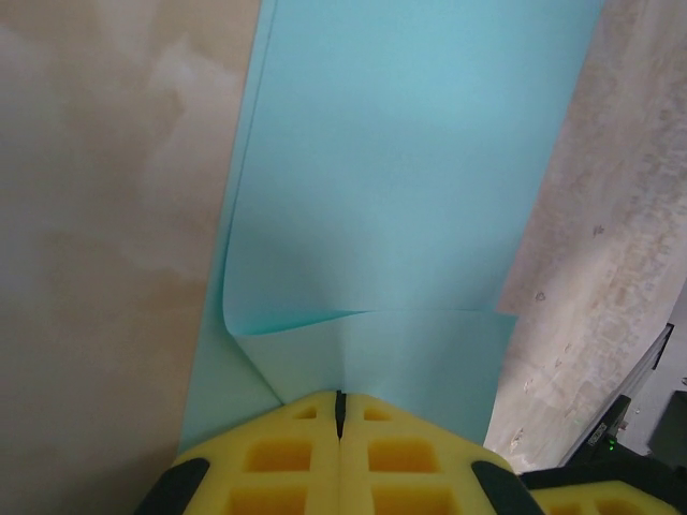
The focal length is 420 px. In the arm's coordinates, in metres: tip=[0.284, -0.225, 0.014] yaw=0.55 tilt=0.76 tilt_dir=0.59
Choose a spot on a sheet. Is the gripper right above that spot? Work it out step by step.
Sheet: pixel (397, 161)
Spot straight below the gripper: (331, 408)
Gap right in the picture ≈ 0.016 m
Gap up in the picture ≈ 0.053 m
Picture right, in the arm's axes = (cos(yaw), sin(yaw)) = (cos(0.55), sin(0.55)) = (0.853, 0.523)
Picture up, in the arm's axes = (-sin(yaw), cos(yaw)) = (-0.523, 0.853)
Move = gap right * picture right + gap up * picture up = 0.016 * (0.853, 0.523) + 0.053 * (-0.523, 0.853) = (-0.014, 0.054) m
New position = tip + move = (0.284, -0.225) + (-0.014, 0.054) = (0.270, -0.171) m
Distance to move = sqrt((-0.014)^2 + 0.054^2) = 0.056 m
Lined up (within 0.02 m)? 0.056 >= 0.02, so no
